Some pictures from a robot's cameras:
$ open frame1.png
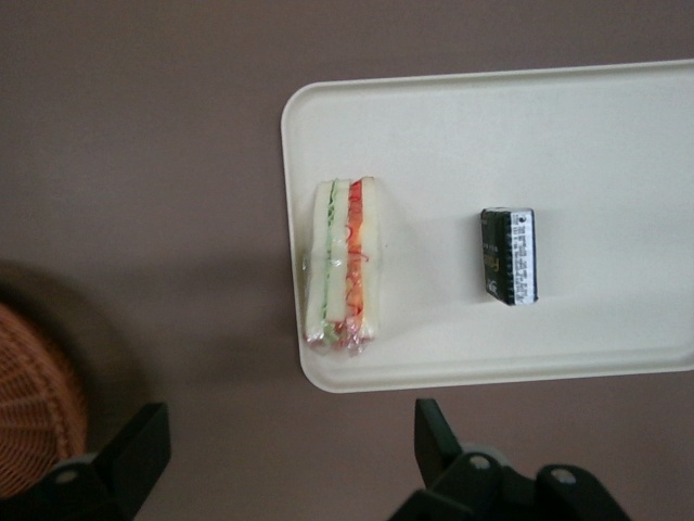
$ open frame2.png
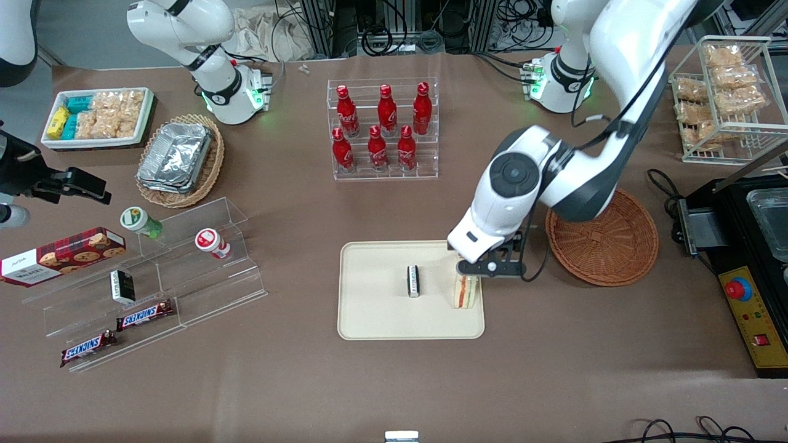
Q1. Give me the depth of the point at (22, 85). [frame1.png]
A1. 35.0 centimeters

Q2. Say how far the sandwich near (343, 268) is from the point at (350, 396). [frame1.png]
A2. 15.4 centimeters

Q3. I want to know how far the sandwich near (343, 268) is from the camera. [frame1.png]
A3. 29.8 centimeters

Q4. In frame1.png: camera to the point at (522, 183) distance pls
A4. 36.1 centimeters

